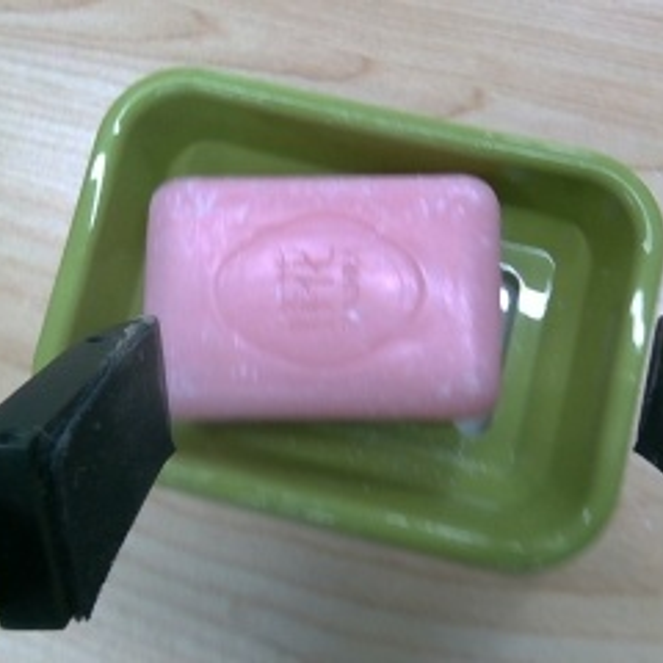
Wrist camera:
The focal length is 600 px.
<question>What's the depth of the green soap dish seen at 495,495 in this frame? (in inches) Format: JSON</question>
<answer>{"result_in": 5.9}</answer>
<question>What's the depth of the pink soap bar seen at 321,277 in this frame? (in inches) Format: JSON</question>
<answer>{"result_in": 4.6}</answer>
<question>Edge to edge, how wide is the pink soap bar seen at 321,277? (in inches) Format: JSON</question>
<answer>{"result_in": 1.9}</answer>
<question>Any idea how far the pink soap bar seen at 321,277 is from the green soap dish seen at 495,495? (in inches) Format: JSON</question>
<answer>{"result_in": 2.9}</answer>
<question>How long is the pink soap bar seen at 321,277 from one end to the other? (in inches) Format: JSON</question>
<answer>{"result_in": 2.8}</answer>
